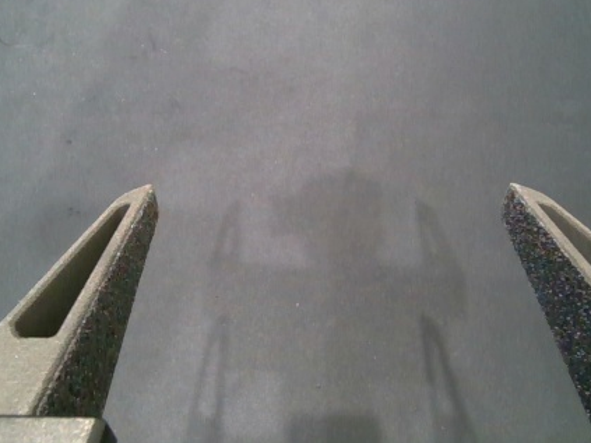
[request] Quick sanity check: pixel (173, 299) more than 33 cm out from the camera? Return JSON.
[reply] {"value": false}
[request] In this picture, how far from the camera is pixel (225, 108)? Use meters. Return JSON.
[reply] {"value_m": 0.270}
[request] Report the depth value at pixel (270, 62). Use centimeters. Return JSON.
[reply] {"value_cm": 28.3}
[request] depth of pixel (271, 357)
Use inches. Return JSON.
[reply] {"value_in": 8.4}
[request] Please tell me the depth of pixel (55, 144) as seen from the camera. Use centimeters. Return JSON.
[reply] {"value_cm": 26.3}
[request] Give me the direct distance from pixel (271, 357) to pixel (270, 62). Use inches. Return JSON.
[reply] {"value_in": 7.0}
